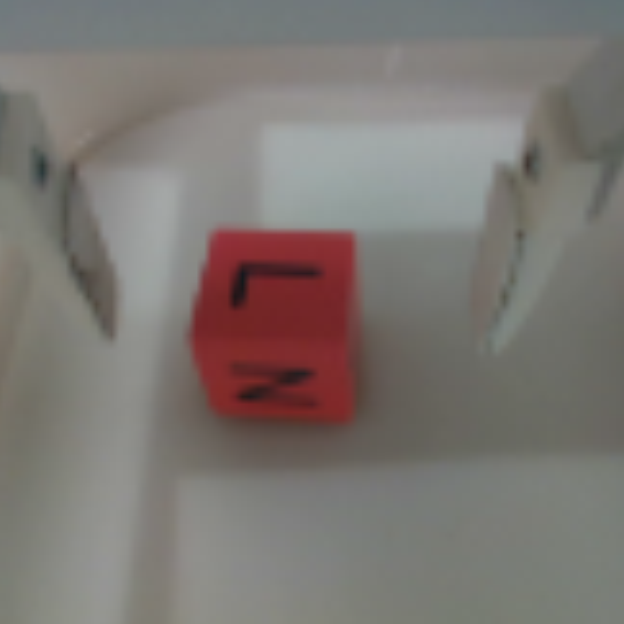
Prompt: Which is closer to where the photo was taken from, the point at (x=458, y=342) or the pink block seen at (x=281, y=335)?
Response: The pink block seen at (x=281, y=335)

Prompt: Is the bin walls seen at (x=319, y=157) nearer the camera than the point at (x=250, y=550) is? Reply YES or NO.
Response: NO

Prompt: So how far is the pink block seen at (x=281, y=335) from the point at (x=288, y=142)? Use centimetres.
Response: Approx. 10.7 centimetres

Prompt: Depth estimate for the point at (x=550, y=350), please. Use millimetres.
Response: Approx. 204 millimetres

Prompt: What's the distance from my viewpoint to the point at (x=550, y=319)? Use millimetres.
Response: Approx. 210 millimetres

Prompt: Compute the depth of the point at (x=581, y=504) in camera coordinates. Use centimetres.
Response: Approx. 17.9 centimetres

